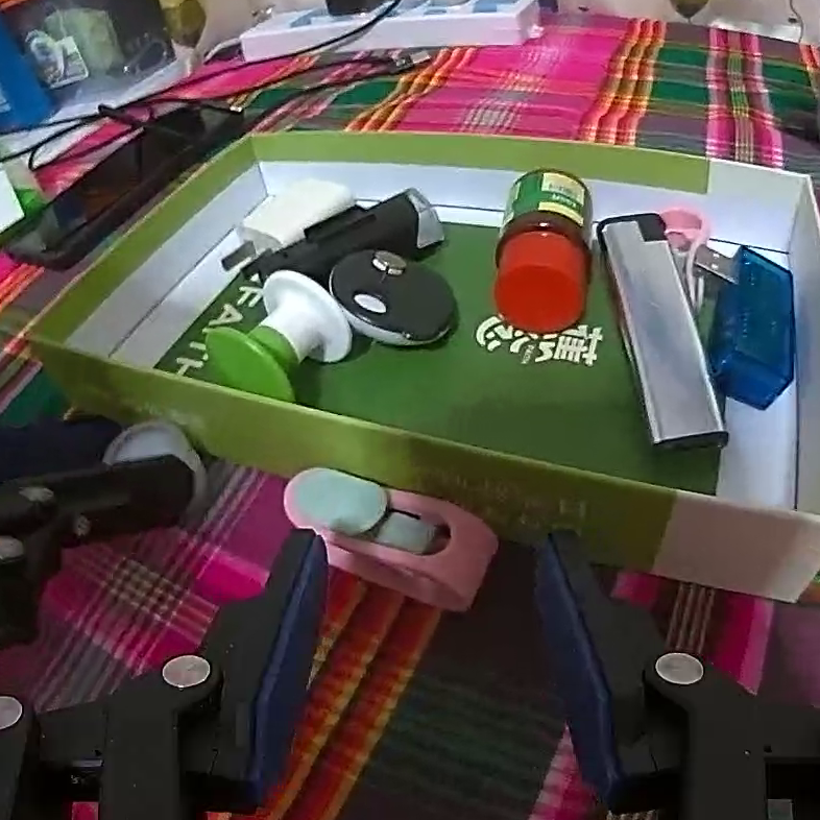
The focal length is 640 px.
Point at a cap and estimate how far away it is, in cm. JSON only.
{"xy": [543, 267], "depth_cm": 17.9}
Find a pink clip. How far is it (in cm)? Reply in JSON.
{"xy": [443, 578], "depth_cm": 13.4}
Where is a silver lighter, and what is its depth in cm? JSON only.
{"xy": [652, 305], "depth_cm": 17.3}
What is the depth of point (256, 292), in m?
0.239
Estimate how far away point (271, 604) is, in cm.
9.2
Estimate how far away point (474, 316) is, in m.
0.211
